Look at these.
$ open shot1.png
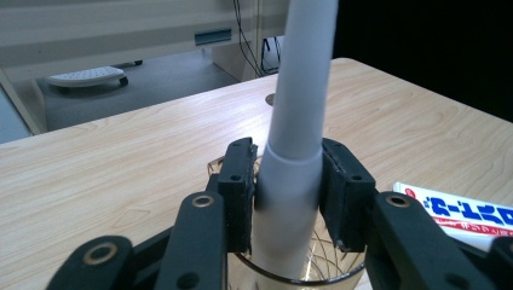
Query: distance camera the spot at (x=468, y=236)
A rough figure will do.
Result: ~8 in.
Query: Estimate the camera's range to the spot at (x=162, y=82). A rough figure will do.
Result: ~66 in.
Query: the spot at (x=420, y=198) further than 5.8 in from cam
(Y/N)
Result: Y.
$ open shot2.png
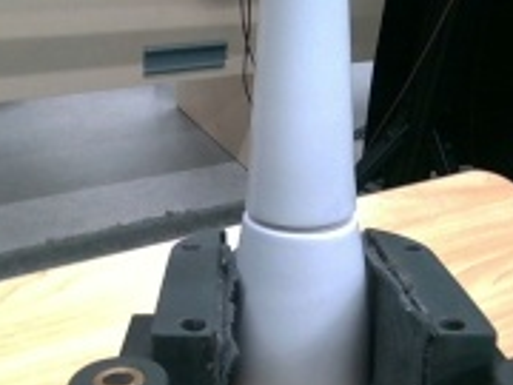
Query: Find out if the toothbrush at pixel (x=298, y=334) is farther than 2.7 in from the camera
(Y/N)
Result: Y.
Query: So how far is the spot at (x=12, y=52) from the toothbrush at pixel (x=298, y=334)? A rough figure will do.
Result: ~50 in.
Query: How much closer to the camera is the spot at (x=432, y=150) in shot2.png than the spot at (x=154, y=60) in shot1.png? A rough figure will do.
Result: 20 in.
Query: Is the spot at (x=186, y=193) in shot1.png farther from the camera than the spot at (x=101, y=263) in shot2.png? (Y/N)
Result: N.
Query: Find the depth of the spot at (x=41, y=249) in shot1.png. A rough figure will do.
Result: ~8 in.
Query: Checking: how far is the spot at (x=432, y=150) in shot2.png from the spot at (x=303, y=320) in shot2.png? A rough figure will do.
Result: ~56 in.
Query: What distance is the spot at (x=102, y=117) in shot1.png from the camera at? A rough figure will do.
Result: ~53 in.
